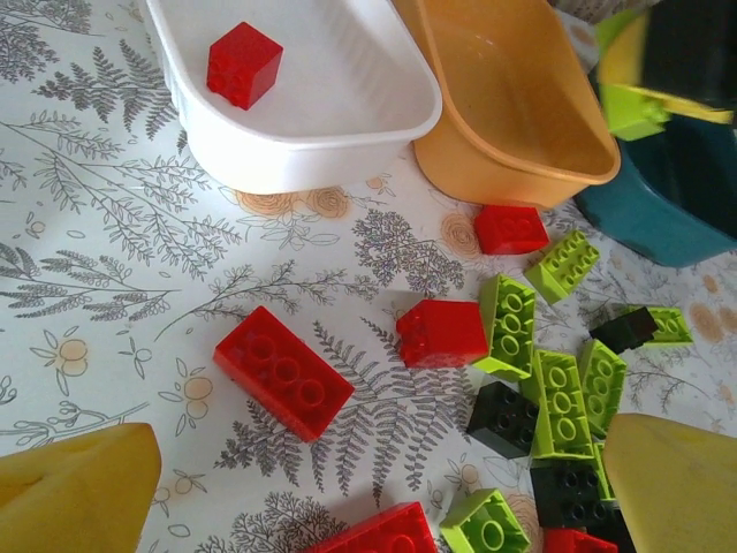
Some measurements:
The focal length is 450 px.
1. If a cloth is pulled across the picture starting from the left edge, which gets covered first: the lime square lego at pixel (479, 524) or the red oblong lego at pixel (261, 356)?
the red oblong lego
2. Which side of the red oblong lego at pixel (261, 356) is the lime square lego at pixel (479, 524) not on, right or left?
left
